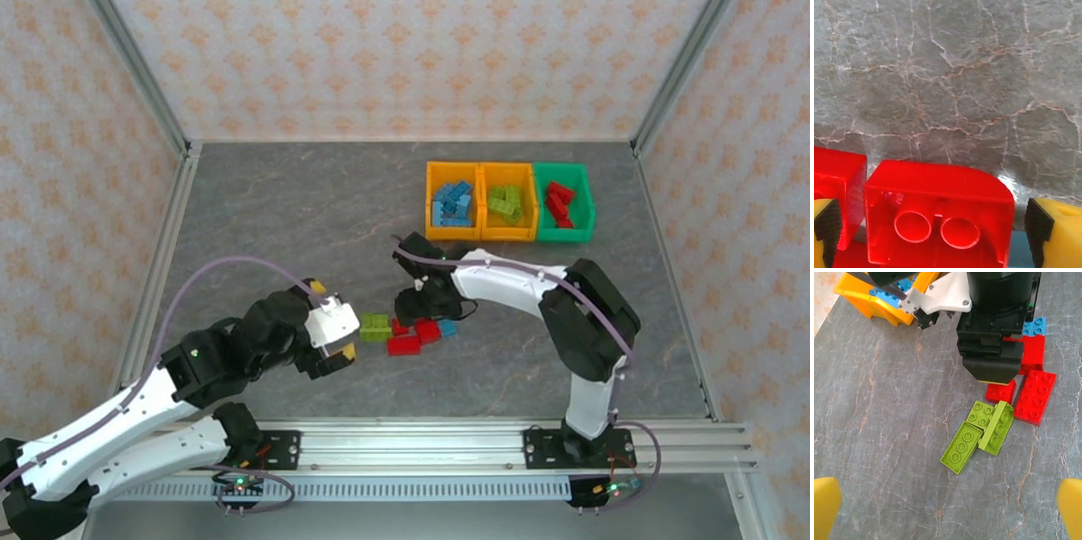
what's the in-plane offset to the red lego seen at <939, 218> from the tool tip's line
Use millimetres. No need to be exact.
2 mm to the right, then 4 mm down
